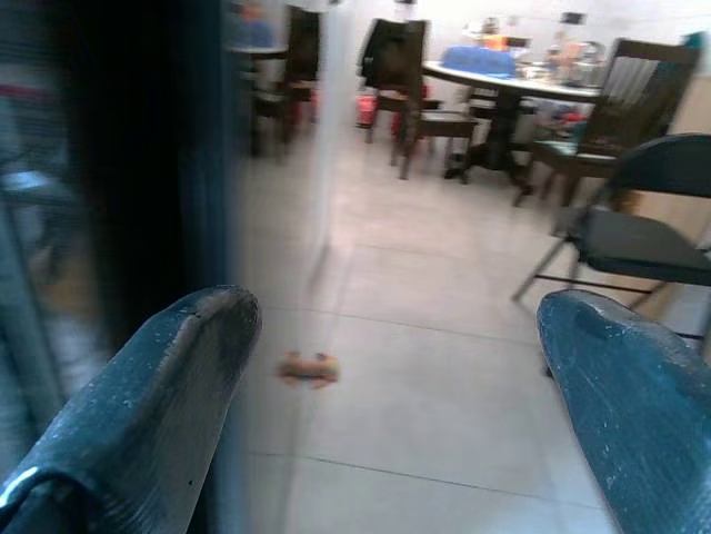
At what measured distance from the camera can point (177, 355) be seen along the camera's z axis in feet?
0.22

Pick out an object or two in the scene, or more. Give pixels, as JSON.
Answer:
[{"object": "folding chair", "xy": [638, 223]}, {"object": "dining table", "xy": [522, 77]}, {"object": "tiles", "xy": [308, 368]}]

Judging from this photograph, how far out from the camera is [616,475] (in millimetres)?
71

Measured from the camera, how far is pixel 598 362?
0.251ft

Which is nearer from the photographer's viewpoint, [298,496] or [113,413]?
[113,413]

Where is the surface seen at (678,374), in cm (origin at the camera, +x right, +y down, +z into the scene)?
(4.7, 1.6, 6.4)

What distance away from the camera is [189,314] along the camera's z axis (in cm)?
7.5

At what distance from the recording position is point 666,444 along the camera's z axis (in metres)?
0.06

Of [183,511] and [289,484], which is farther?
[289,484]

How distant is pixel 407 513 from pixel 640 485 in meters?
0.95

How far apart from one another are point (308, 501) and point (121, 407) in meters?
0.95

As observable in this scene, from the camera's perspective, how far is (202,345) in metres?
0.07

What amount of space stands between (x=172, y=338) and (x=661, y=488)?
0.07m

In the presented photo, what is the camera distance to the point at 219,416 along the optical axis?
0.08 m

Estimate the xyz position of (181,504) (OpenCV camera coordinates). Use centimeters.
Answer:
(-2.5, 3.6, 6.5)

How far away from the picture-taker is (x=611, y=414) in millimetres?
72

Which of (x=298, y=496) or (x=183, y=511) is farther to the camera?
(x=298, y=496)
